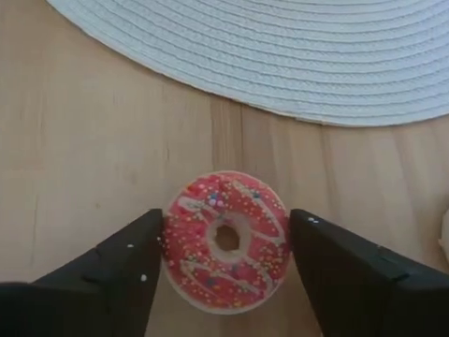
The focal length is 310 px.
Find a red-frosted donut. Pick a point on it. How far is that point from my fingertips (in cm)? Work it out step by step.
Where the fingertips would meet: pixel (231, 222), depth ≈ 10.9 cm
Red-frosted donut: pixel (224, 240), depth ≈ 10.5 cm
Ahead = object depth - fingertip depth = 10.5 - 10.9 = -0.4 cm
Right of the fingertips ≈ -0.3 cm
Down from the fingertips ≈ 0.5 cm
Distance = sqrt(ahead^2 + right^2 + down^2) = sqrt((-0.4)^2 + (-0.3)^2 + 0.5^2) = 0.7 cm
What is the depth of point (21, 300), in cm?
3.5
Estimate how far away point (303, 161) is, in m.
0.129
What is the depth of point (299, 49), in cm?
14.1
